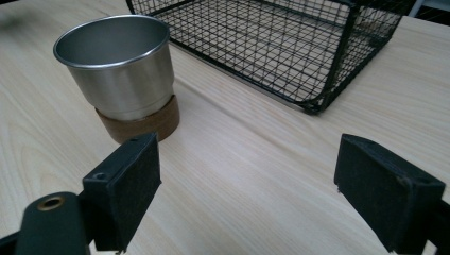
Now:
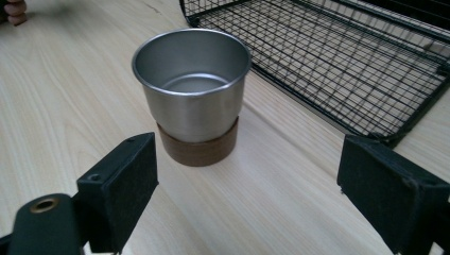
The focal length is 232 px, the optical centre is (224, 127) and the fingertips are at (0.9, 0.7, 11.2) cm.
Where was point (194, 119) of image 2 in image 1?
[121, 93]
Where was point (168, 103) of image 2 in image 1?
[96, 80]
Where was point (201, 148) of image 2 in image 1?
[138, 125]
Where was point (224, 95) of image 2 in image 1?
[147, 64]
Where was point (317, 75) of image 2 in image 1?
[259, 56]
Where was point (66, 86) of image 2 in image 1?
[12, 90]
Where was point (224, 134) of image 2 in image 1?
[160, 109]
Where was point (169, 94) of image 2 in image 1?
[93, 68]
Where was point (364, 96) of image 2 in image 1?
[301, 69]
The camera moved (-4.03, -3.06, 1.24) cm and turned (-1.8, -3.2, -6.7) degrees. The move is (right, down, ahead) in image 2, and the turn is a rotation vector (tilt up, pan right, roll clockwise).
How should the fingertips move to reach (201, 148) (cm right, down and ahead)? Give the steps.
Match in image 1: (138, 125)
Lens distortion: small
With the camera's turn undone = (138, 125) rotated by (1.8, 3.2, 6.7) degrees = (154, 109)
Parallax in x = 154 − 201 = -47 px
Pixels from centre = 154 − 224 = -70 px
Depth = (focal length × move right − pixels from centre × move ahead) / parallax = (232 × (-4.03) − (-70) × 1.24) / (-47) = (-934.96 − (-86.8)) / (-47) = -848.16 / (-47) = 18.0 cm
Right of the camera = (x − centre x) × depth / focal length = (201 − 224) × 18.0 / 232 = -1.8 cm
Down from the camera = (y − centre y) × depth / focal length = (148 − 127) × 18.0 / 232 = 1.6 cm
From the fingertips = (right, down, depth) − fingertips = (-1.8, 1.6, 18.0) − (0.9, 0.7, 11.2) = (-2.7, 0.9, 6.8) cm
Between the fingers? no
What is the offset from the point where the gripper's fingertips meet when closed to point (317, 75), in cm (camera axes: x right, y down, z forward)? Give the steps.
Match in image 1: (259, 56)
Lens distortion: small
With the camera's turn undone = (259, 56) rotated by (1.8, 3.2, 6.7) degrees = (281, 53)
Parallax in x = 281 − 317 = -36 px
Pixels from centre = 281 − 224 = 57 px
Depth = (focal length × move right − pixels from centre × move ahead) / parallax = (232 × (-4.03) − 57 × 1.24) / (-36) = (-934.96 − 70.68) / (-36) = -1005.64 / (-36) = 27.9 cm
Right of the camera = (x − centre x) × depth / focal length = (317 − 224) × 27.9 / 232 = 11.2 cm
Down from the camera = (y − centre y) × depth / focal length = (75 − 127) × 27.9 / 232 = -6.3 cm
From the fingertips = (right, down, depth) − fingertips = (11.2, -6.3, 27.9) − (0.9, 0.7, 11.2) = (10.3, -7.0, 16.7) cm
Between the fingers? no
